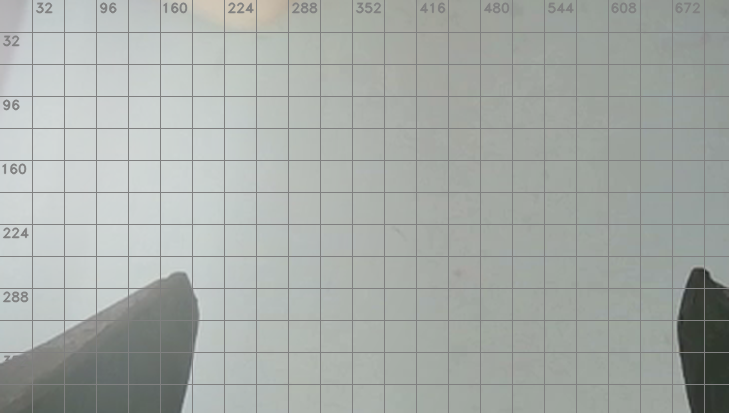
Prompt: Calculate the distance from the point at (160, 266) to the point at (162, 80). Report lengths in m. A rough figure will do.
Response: About 0.18 meters, straight-line.

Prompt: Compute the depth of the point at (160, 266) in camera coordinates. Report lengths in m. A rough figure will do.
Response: Maybe 0.73 meters.

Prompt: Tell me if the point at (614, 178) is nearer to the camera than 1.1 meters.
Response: Yep

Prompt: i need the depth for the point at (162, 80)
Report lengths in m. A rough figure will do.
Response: Approximately 0.80 meters.

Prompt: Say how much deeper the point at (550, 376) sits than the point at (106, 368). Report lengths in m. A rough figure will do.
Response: 0.39 meters behind.

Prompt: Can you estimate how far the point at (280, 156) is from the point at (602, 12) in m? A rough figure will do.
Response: It's about 0.27 meters.

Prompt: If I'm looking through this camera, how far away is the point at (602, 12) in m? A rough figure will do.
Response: Roughly 0.56 meters.

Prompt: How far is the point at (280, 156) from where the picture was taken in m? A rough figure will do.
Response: I'd say 0.69 meters.

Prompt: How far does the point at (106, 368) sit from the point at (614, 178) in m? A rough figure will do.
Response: Roughly 0.45 meters in a straight line.

